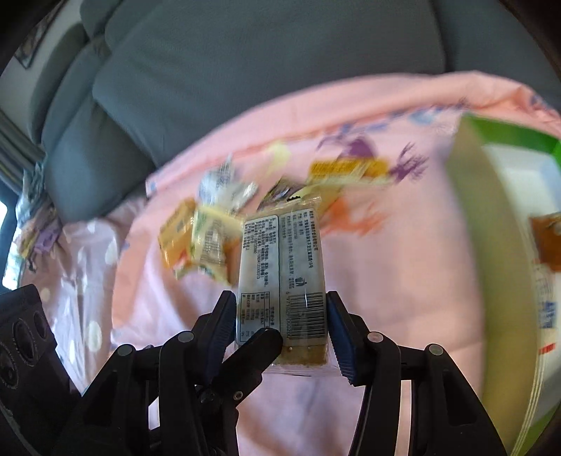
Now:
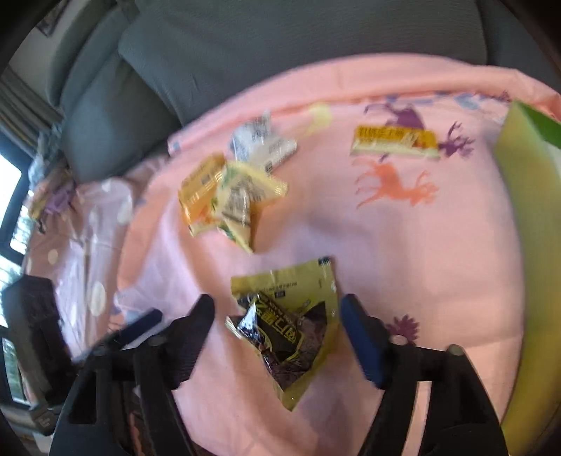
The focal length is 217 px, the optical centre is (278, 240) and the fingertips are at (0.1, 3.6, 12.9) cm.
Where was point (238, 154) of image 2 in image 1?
[206, 201]
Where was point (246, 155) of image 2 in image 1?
[213, 201]
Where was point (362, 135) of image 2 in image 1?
[315, 171]
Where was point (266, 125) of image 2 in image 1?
[229, 170]
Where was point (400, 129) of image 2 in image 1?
[352, 161]
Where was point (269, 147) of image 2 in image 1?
[232, 193]
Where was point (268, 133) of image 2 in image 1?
[231, 179]
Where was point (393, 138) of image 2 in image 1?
[344, 170]
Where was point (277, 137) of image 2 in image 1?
[238, 182]
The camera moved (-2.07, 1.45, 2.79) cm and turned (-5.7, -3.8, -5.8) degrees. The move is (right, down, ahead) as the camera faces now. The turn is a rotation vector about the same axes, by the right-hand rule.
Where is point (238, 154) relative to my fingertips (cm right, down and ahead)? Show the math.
Same point in image 1: (206, 201)
Lens distortion: too large to triangulate
Depth by eye ≈ 22.6 cm
Right of the camera ≈ -4.5 cm
Down from the camera ≈ -9.6 cm
From the fingertips = (right, down, depth) - fingertips = (-4.5, -9.6, 22.6) - (0.1, 3.6, 12.9) = (-4.6, -13.2, 9.7) cm
Would closing now pinch that exact spot? no
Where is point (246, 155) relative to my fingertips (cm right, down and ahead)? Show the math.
Same point in image 1: (213, 201)
Lens distortion: too large to triangulate
Depth by eye ≈ 21.8 cm
Right of the camera ≈ -3.5 cm
Down from the camera ≈ -9.1 cm
From the fingertips = (right, down, depth) - fingertips = (-3.5, -9.1, 21.8) - (0.1, 3.6, 12.9) = (-3.6, -12.7, 8.9) cm
Would closing now pinch that exact spot? no
